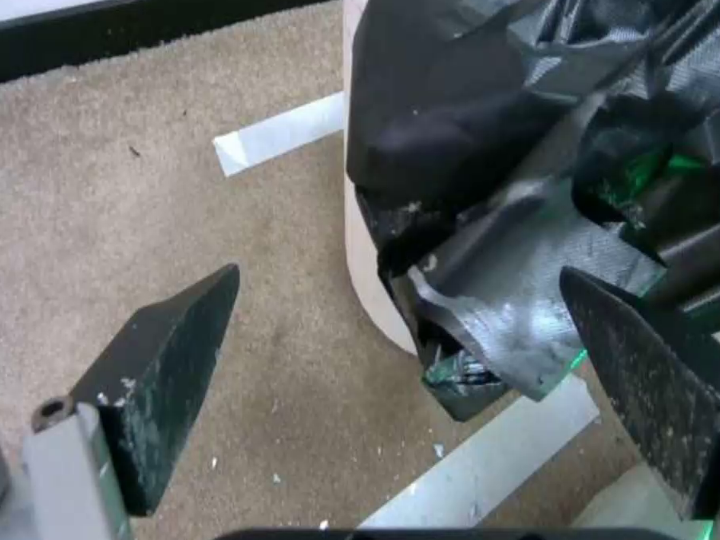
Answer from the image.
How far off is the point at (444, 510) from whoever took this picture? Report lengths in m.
0.350
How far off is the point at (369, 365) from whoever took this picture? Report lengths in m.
0.397
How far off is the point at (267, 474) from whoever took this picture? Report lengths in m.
0.346
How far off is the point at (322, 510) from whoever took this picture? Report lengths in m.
0.342
